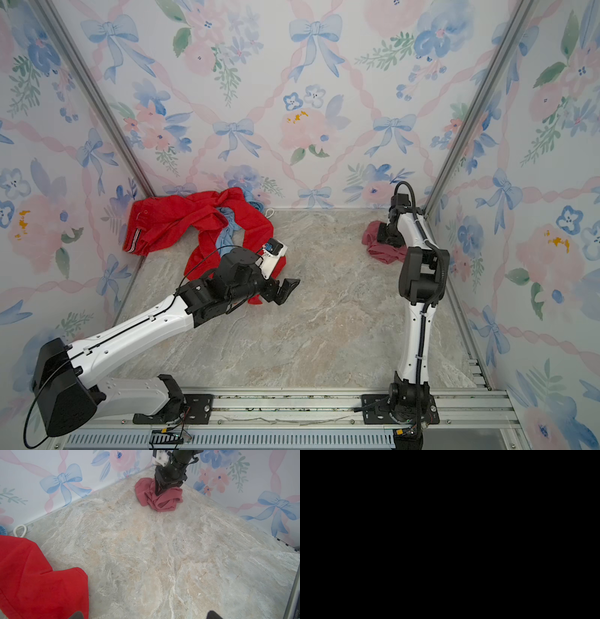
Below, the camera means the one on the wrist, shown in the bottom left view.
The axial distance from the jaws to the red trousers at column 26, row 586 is 5.9 inches.
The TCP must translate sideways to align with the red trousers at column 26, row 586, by 10.1 inches to the left.
